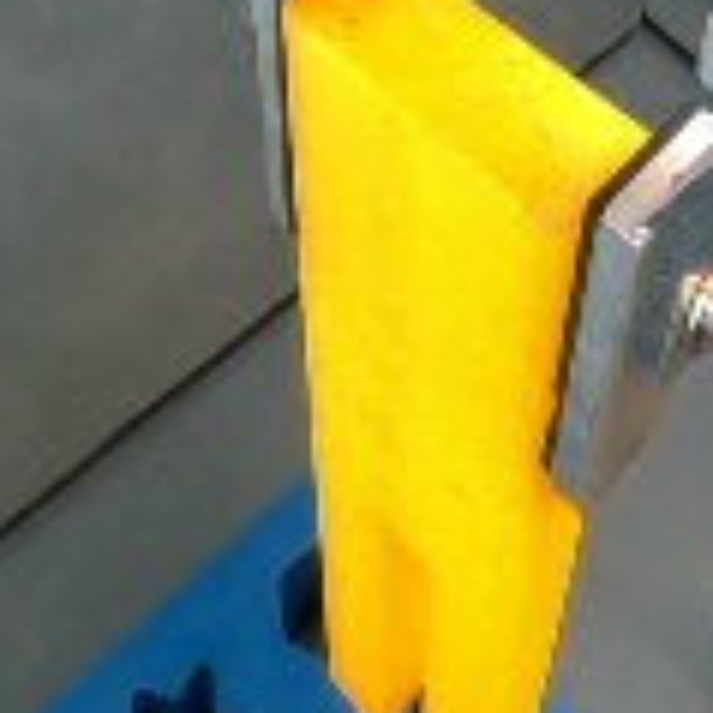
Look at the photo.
Q: I need the actual distance from point column 80, row 548 to point column 572, row 116, not the on-screen one.
A: 35.9 cm.
Q: From the camera, how far is point column 230, row 602?
A: 36.6 cm.
Q: I'd like the distance from the camera to point column 110, row 560.
A: 43.2 cm.
Q: Which of point column 572, row 116 or point column 80, row 548 is the shorter distance from the camera?
A: Point column 572, row 116.
